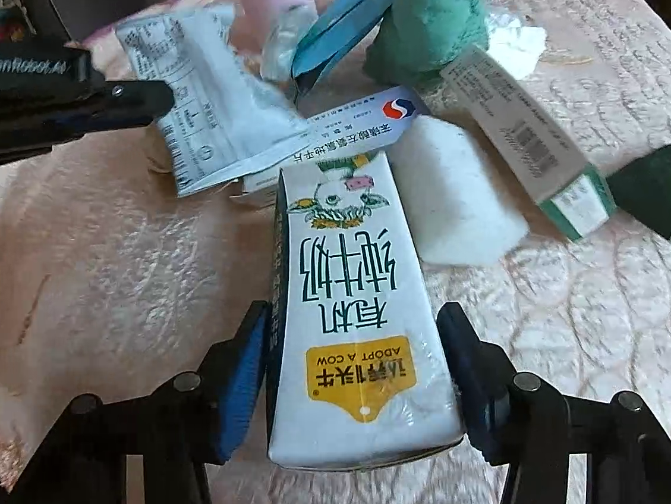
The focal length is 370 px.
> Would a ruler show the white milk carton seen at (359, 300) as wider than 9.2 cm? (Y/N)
N
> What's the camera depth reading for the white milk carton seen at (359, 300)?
10.3 cm
